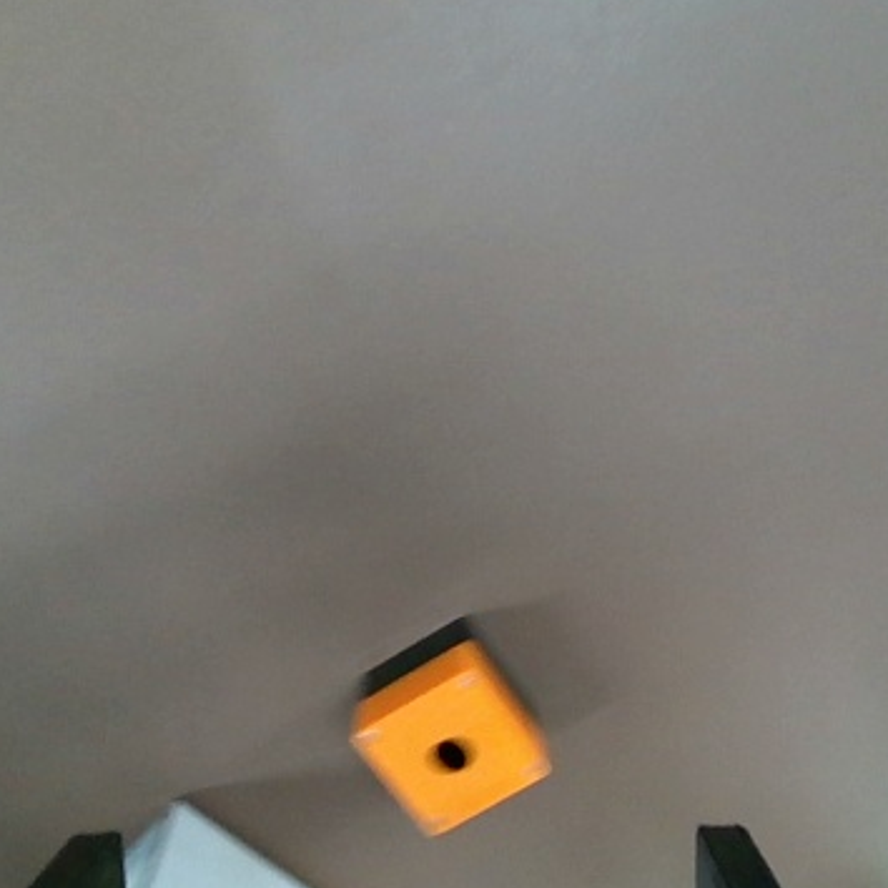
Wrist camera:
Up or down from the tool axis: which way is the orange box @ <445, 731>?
down

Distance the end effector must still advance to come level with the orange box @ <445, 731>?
32.6 cm

